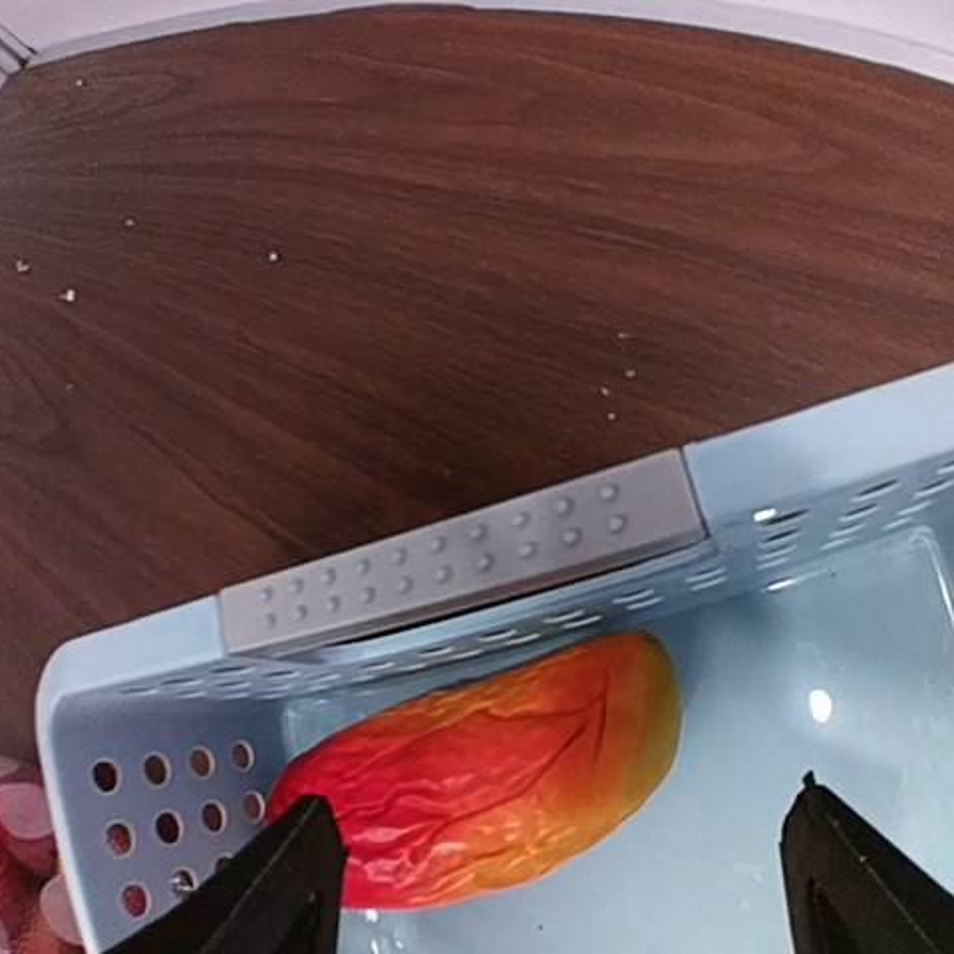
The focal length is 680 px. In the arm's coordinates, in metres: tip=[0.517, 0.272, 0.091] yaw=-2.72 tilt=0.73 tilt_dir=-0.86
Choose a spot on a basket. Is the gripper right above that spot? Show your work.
Basket: pixel (903, 587)
Going straight down, the gripper lands at: (604, 793)
Gap right in the picture ≈ 0.069 m
Gap up in the picture ≈ 0.040 m
Picture right, in the arm's axes = (cos(yaw), sin(yaw)) = (cos(-2.72), sin(-2.72)) = (-0.912, -0.409)
Picture up, in the arm's axes = (-sin(yaw), cos(yaw)) = (0.409, -0.912)
Move = gap right × picture right + gap up × picture up = 0.069 × (-0.912, -0.409) + 0.040 × (0.409, -0.912) = (-0.047, -0.065) m
Target = tip + move = (0.517, 0.272) + (-0.047, -0.065) = (0.470, 0.207) m
Length of the move = √((-0.047)² + (-0.065)²) = 0.080 m
Lined up (within 0.02 m)? 0.080 ≥ 0.02, so no
